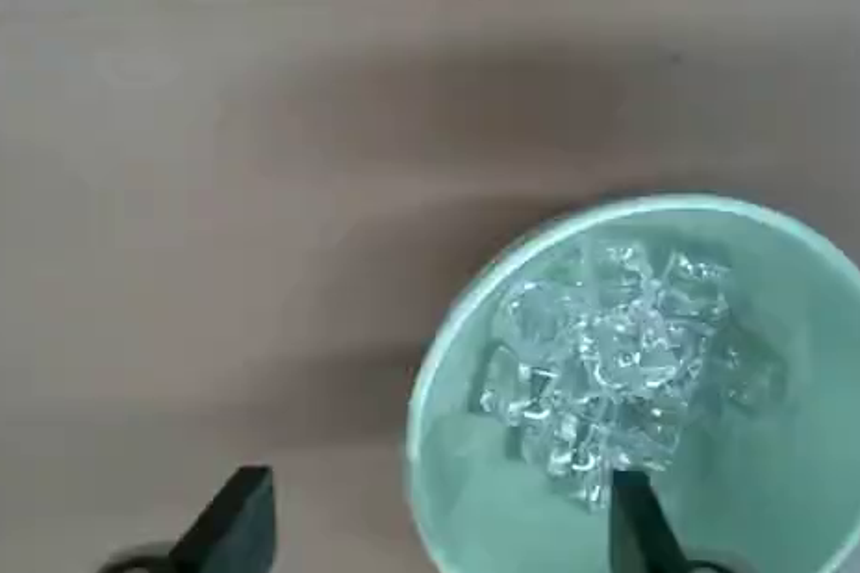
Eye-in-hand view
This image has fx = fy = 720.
The gripper should point straight at the large mint-green bowl at (773,497). How far must it move in each in-plane direction?
=> right by 3.3 inches, down by 0.6 inches
How far must the end effector move forward until its tips are level with the large mint-green bowl at (773,497)?
=> 1.2 inches
